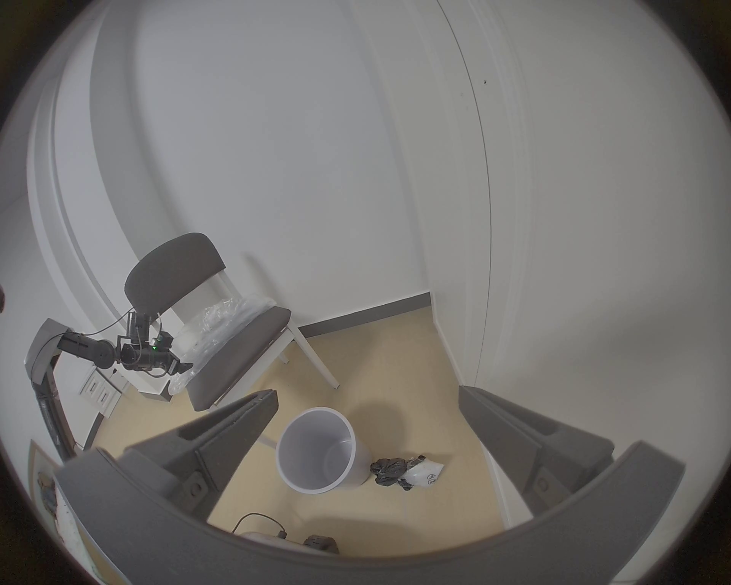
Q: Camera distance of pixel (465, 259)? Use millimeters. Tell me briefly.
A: Roughly 314 mm from the viewpoint.
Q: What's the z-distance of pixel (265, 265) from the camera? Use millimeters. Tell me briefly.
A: Roughly 866 mm.
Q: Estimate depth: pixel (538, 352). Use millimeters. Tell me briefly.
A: 166 mm from the camera.
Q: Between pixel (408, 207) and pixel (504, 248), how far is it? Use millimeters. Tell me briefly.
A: Looks like 641 mm.
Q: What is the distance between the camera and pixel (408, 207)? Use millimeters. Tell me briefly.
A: I'd estimate 759 mm.
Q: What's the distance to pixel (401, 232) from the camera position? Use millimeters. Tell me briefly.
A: It's 818 mm away.
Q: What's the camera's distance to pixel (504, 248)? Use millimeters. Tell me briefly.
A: The camera is 193 mm from pixel (504, 248).
